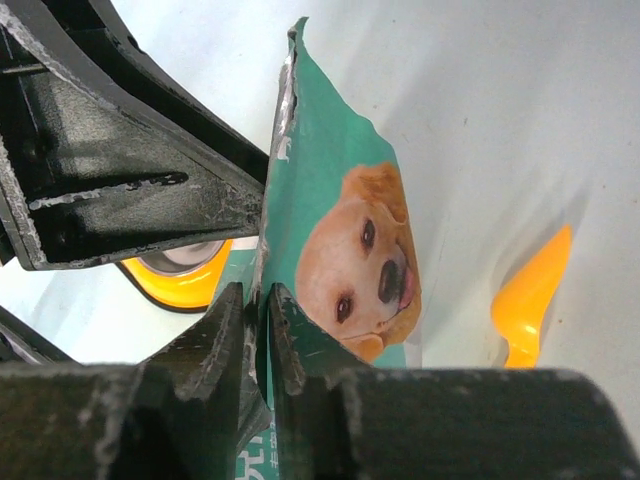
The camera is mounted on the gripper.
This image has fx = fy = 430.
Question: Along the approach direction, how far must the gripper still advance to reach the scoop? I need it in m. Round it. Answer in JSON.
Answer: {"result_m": 0.11}

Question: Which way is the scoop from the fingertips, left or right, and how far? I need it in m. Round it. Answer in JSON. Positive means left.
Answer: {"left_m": -0.23}

